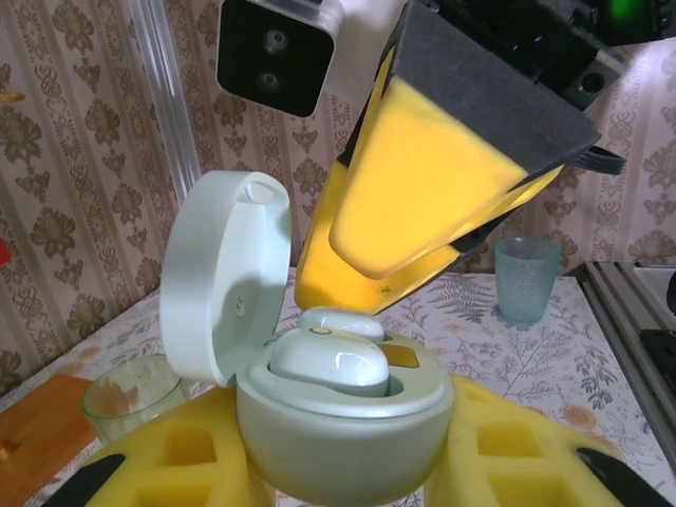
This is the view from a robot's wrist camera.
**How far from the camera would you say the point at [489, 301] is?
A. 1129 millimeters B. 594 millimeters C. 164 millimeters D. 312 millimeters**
B.

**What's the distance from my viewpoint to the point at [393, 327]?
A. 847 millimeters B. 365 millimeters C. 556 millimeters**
C.

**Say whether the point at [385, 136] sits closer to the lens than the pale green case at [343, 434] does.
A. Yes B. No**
B.

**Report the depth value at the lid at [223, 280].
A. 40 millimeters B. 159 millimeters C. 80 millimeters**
C.

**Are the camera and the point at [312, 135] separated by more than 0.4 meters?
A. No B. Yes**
B.

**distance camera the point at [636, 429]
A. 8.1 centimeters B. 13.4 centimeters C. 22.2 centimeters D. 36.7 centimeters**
D.

